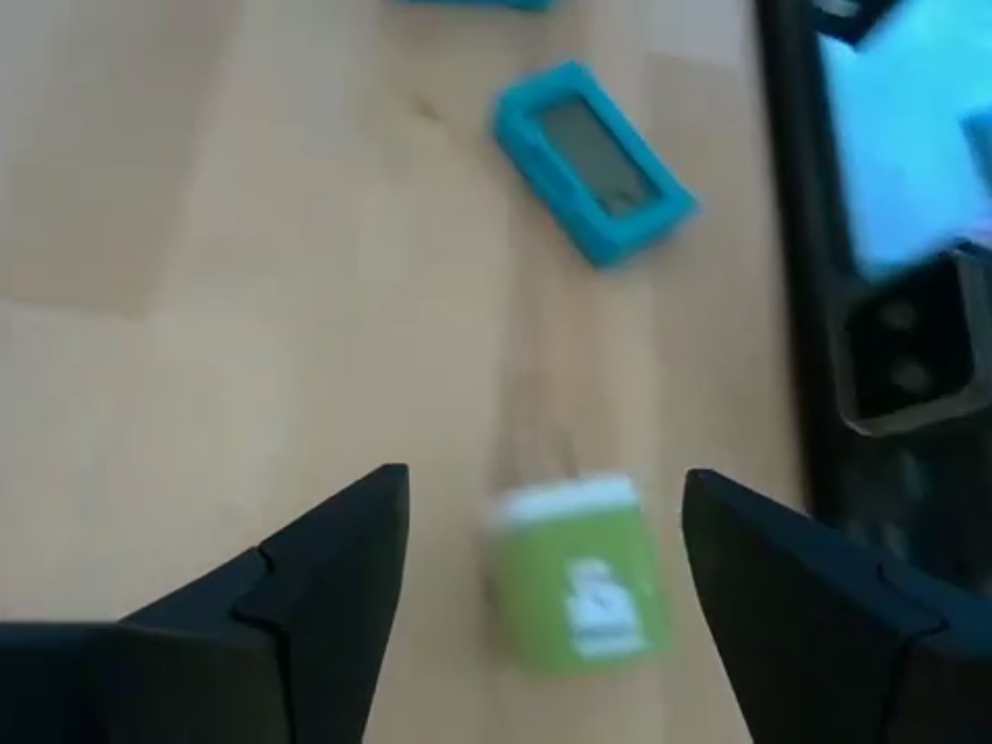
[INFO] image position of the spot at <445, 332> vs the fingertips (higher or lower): higher
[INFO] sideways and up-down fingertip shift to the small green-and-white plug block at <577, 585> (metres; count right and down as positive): [0.010, 0.034]
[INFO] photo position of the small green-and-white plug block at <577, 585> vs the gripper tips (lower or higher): lower
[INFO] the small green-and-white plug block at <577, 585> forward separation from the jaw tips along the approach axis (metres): 0.022
